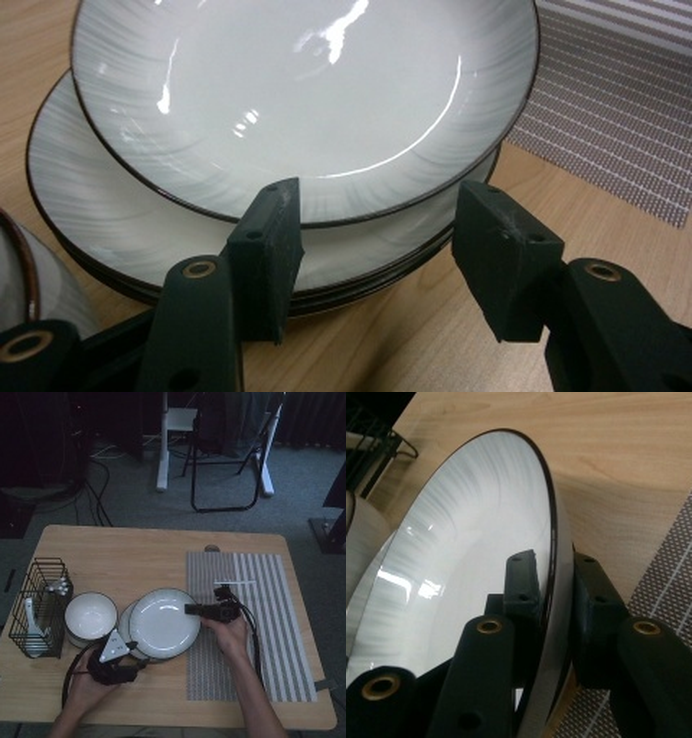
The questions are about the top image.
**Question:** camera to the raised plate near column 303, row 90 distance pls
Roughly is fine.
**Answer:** 0.17 metres

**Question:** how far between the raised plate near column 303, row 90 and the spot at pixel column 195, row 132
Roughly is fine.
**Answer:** 0.05 metres

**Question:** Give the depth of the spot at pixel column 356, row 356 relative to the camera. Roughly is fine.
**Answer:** 0.12 metres

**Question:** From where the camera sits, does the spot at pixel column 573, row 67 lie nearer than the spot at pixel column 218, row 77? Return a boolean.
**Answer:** False

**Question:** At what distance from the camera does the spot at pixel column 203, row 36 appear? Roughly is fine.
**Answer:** 0.17 metres

